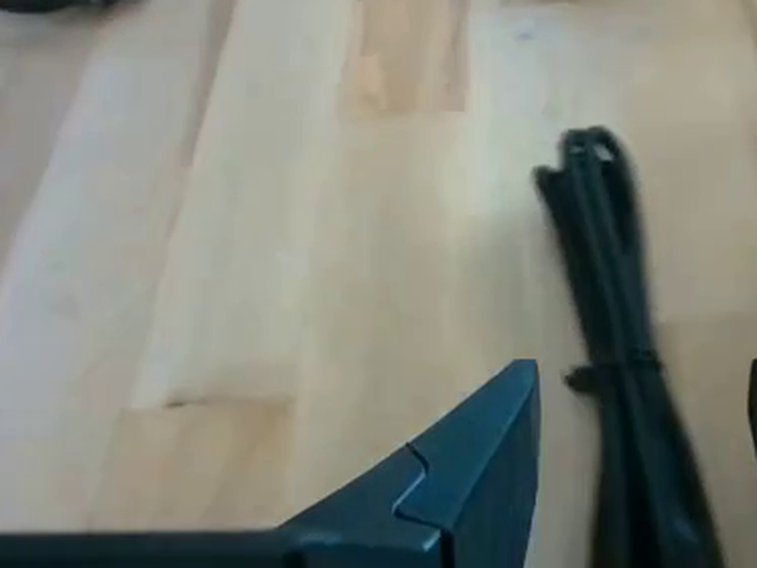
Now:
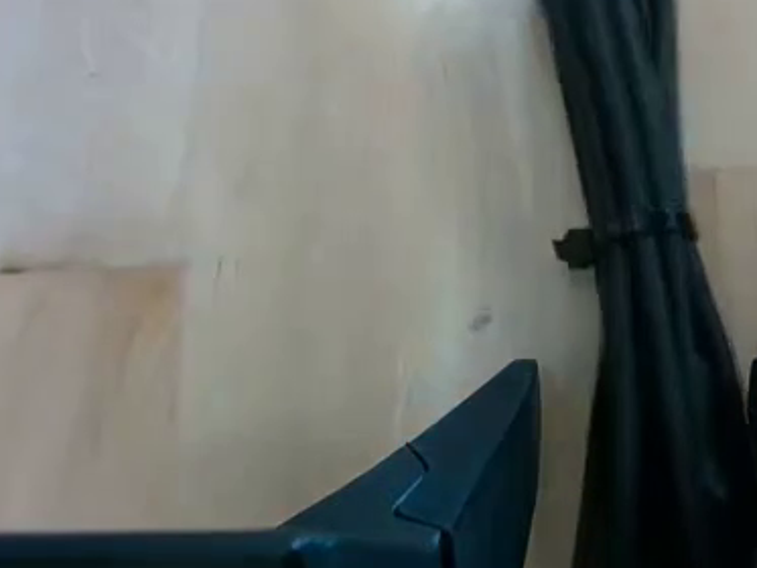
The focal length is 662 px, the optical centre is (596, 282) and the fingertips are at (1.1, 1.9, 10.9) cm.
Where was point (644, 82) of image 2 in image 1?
[620, 262]
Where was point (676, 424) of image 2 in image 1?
[653, 489]
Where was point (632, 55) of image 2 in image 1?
[612, 245]
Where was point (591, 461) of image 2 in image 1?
[594, 532]
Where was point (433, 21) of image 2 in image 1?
[471, 228]
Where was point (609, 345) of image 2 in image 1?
[601, 446]
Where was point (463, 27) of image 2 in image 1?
[492, 232]
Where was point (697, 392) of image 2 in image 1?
[667, 466]
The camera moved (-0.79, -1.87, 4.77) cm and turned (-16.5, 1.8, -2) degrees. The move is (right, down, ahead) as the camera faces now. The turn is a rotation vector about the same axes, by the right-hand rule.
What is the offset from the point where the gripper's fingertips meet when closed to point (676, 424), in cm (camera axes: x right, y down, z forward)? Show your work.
Same point in image 1: (653, 489)
Lens distortion: small
With the camera's turn undone = (653, 489) rotated by (16.5, -1.8, 2) degrees = (626, 293)
Parallax in y = 293 − 424 = -131 px
Pixels from centre = 293 − 282 = 11 px
Depth = (focal length × move down − pixels from centre × move ahead) ÷ parallax = (662 × (-1.87) − 11 × 4.77) ÷ (-131) = (-1237.94 − 52.47) ÷ (-131) = -1290.41 ÷ (-131) = 9.9 cm
Right of the camera = (x − centre x) × depth ÷ focal length = (676 − 596) × 9.9 ÷ 662 = 1.2 cm
Down from the camera = (y − centre y) × depth ÷ focal length = (424 − 282) × 9.9 ÷ 662 = 2.1 cm
Offset = (right, down, depth) − fingertips = (1.2, 2.1, 9.9) − (1.1, 1.9, 10.9) = (0.1, 0.2, -1.0) cm
Would the fingertips close on that exact spot? yes
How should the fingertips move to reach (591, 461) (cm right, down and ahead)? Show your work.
Same point in image 1: (594, 532)
Lens distortion: small
With the camera's turn undone = (594, 532) rotated by (16.5, -1.8, 2) degrees = (569, 330)
Parallax in y = 330 − 461 = -131 px
Pixels from centre = 330 − 282 = 48 px
Depth = (focal length × move down − pixels from centre × move ahead) ÷ parallax = (662 × (-1.87) − 48 × 4.77) ÷ (-131) = (-1237.94 − 228.96) ÷ (-131) = -1466.9 ÷ (-131) = 11.2 cm
Right of the camera = (x − centre x) × depth ÷ focal length = (591 − 596) × 11.2 ÷ 662 = -0.1 cm
Down from the camera = (y − centre y) × depth ÷ focal length = (461 − 282) × 11.2 ÷ 662 = 3.0 cm
Offset = (right, down, depth) − fingertips = (-0.1, 3.0, 11.2) − (1.1, 1.9, 10.9) = (-1.2, 1.1, 0.3) cm
Would the fingertips close on that exact spot? maybe
